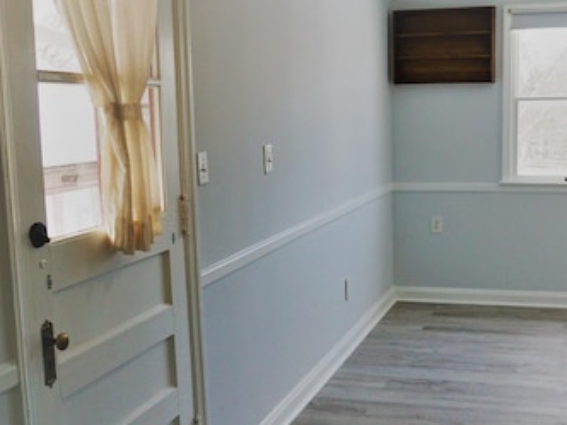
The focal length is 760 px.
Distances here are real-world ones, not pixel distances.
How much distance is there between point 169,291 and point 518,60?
371 cm

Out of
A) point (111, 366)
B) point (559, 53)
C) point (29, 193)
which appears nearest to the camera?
point (29, 193)

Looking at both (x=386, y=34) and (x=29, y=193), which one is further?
(x=386, y=34)

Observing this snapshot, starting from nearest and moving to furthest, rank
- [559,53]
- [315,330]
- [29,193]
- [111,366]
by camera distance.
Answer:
1. [29,193]
2. [111,366]
3. [315,330]
4. [559,53]

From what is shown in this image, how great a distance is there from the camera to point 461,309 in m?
5.46

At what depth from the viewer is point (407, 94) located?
5.59 meters

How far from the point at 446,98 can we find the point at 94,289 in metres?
3.89

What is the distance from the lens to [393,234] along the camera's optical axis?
5751 mm

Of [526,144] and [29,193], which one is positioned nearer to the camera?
[29,193]

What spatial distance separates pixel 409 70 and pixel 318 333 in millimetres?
2331

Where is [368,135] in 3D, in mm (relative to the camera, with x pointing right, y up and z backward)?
(566, 511, -5012)

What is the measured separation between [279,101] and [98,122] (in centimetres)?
139

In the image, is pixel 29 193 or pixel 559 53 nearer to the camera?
pixel 29 193

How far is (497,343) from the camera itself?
4.64m

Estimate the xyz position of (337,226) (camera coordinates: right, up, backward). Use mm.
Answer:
(316, -80, -4383)

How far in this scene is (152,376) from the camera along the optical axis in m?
2.49

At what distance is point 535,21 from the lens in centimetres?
522

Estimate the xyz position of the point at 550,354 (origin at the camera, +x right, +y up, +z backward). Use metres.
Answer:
(1.60, -0.85, -4.39)

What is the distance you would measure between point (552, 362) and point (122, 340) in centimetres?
286

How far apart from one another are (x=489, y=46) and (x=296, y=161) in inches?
91.4

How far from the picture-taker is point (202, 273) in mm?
2742

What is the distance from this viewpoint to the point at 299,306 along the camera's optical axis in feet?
12.3

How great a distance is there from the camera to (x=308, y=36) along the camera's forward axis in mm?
3855
